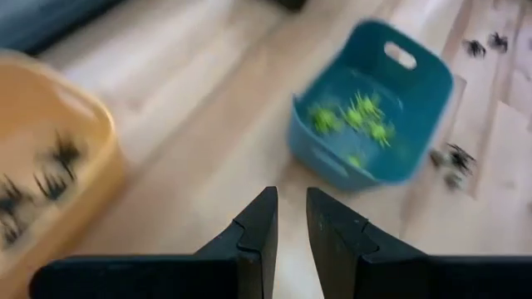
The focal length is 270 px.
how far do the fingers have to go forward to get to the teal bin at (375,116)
The axial distance from the jaws to the teal bin at (375,116) is 6.7 inches.
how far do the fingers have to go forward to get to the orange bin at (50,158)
The axial distance from the jaws to the orange bin at (50,158) is 3.3 inches.
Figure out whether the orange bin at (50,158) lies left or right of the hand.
With respect to the fingers, the orange bin at (50,158) is located on the left.
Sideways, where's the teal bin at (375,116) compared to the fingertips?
The lateral offset of the teal bin at (375,116) from the gripper fingertips is 3.8 inches to the right.
